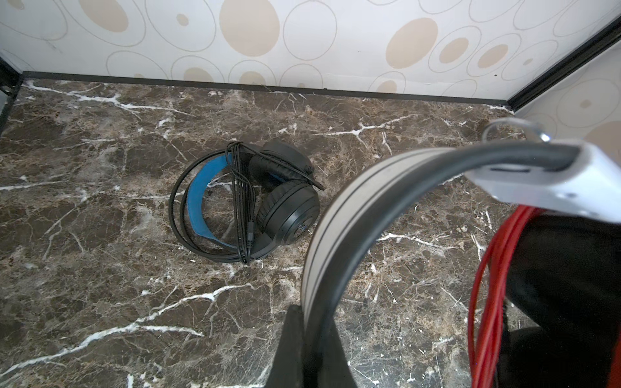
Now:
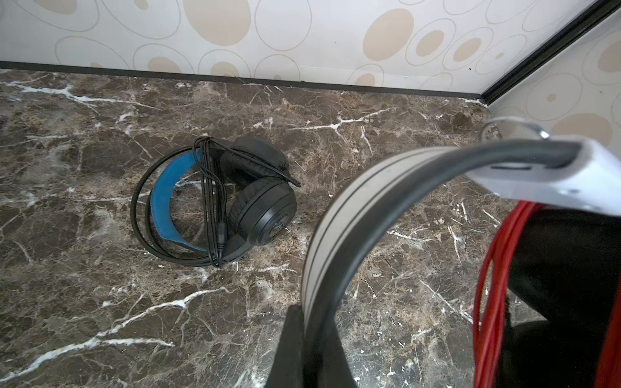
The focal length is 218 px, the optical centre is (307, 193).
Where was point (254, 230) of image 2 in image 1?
[280, 230]
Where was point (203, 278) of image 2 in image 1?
[230, 274]
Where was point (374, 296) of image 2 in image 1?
[394, 301]
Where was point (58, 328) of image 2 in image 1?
[104, 311]
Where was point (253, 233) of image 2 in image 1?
[279, 233]
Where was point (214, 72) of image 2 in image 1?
[242, 81]
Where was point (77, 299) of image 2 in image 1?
[120, 287]
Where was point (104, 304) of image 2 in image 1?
[143, 292]
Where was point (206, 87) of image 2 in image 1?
[235, 95]
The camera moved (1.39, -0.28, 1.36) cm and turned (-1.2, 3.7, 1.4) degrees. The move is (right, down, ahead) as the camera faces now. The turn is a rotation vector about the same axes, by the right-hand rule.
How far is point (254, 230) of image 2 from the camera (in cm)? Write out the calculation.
In image 1: (280, 230)
Lens distortion: small
Without the rotation = (280, 230) rotated by (1.2, -3.7, -1.4) degrees = (267, 226)
Parallax in x = 267 - 254 = 13 px
Pixels from centre = 267 - 307 = -40 px
Depth = (focal length · move right - pixels from centre · move ahead) / parallax = (218 · 1.39 - (-40) · 1.36) / 13 = (303.02 - (-54.4)) / 13 = 357.42 / 13 = 27.5 cm
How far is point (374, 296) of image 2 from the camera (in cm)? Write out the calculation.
In image 1: (394, 301)
Lens distortion: small, but non-square pixels can throw off triangulation
Depth ≈ 36.7 cm
